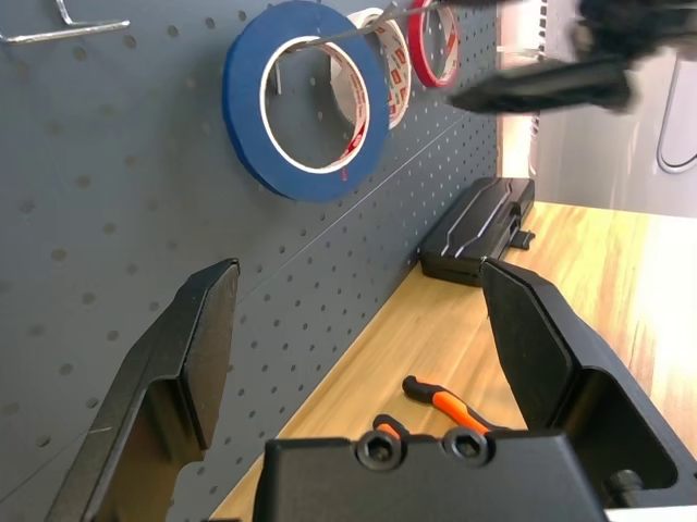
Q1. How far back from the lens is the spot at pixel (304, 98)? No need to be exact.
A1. 29 centimeters

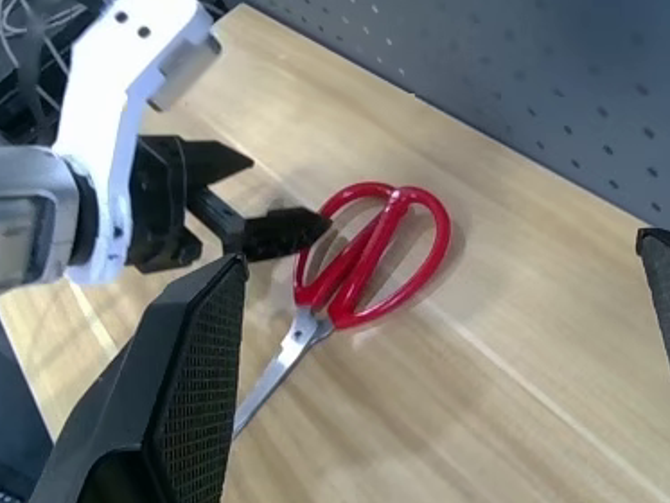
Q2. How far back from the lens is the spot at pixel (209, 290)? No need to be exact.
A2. 12 centimeters

